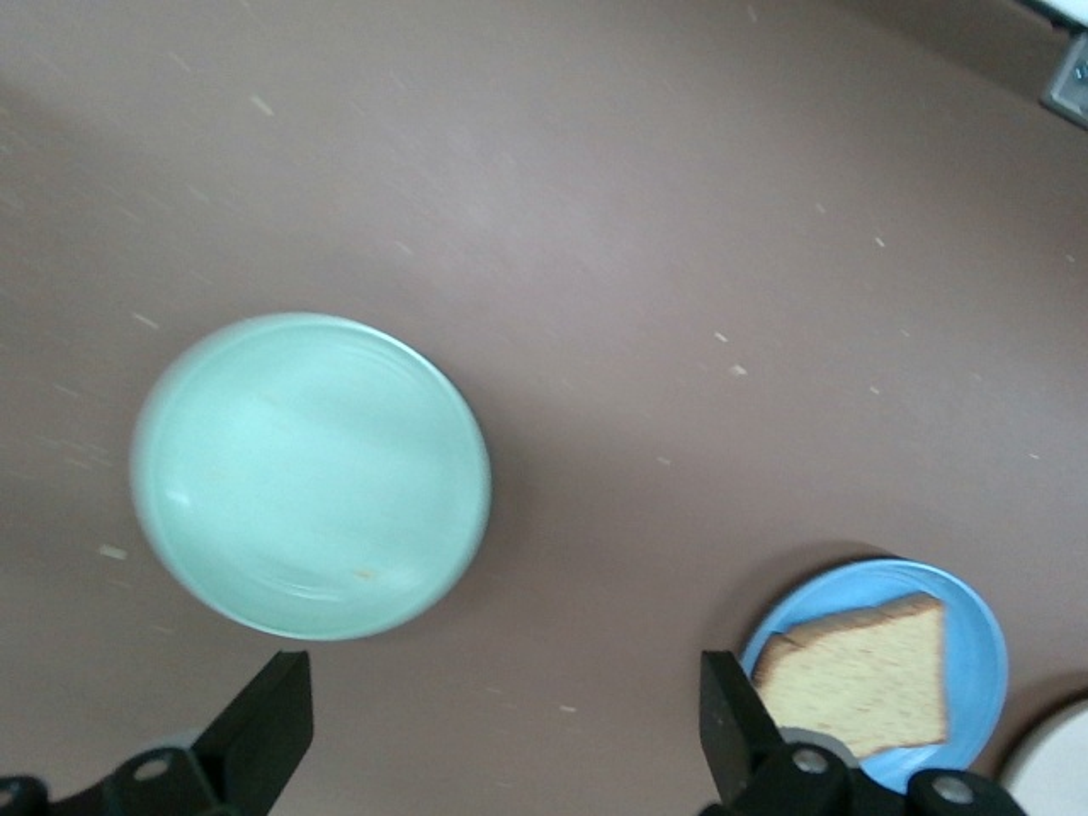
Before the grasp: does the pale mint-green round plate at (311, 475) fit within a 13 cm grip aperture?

no

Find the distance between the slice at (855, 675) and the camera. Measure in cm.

45.6

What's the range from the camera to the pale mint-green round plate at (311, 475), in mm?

408

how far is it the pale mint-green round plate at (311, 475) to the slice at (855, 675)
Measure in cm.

39.2

